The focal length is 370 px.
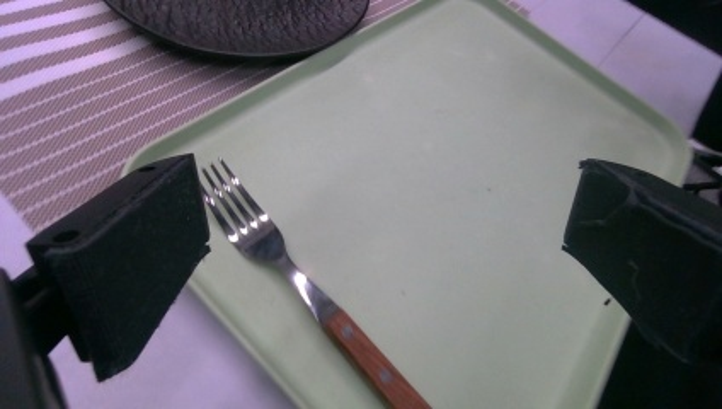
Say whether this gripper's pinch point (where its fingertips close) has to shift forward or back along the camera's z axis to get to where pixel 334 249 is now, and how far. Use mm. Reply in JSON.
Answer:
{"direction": "forward", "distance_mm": 103}

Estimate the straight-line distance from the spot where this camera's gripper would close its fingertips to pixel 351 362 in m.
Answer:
0.11

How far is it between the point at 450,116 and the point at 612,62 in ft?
0.77

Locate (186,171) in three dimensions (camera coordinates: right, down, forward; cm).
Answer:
(-3.8, -0.7, 8.1)

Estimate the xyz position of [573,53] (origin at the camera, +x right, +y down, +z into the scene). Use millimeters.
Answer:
(203, -145, 352)

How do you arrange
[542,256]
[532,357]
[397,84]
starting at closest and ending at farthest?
[532,357], [542,256], [397,84]

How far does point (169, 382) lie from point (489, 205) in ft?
0.69

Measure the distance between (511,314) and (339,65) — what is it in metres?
0.21

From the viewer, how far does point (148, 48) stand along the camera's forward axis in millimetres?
254

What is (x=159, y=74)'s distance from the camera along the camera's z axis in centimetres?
24.5

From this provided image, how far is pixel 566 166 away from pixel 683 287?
0.836ft

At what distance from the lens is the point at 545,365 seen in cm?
20.5

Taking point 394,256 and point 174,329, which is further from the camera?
point 394,256

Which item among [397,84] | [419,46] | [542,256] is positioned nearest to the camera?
[542,256]

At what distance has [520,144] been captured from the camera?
289 millimetres

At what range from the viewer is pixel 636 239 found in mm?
70

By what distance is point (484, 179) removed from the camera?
0.26 metres

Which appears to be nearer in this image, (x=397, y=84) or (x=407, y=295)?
(x=407, y=295)

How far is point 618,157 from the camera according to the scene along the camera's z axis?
308mm

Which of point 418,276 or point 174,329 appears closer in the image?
point 174,329

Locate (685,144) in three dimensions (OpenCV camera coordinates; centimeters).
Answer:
(28.4, -5.3, 32.1)

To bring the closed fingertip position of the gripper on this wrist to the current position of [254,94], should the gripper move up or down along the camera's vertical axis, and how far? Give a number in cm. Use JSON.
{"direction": "up", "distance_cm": 6.8}

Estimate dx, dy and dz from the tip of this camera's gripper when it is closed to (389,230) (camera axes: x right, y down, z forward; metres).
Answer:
(0.012, 0.020, 0.117)

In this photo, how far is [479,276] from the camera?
0.733 ft

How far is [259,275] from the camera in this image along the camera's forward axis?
194mm

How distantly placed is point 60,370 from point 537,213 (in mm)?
279
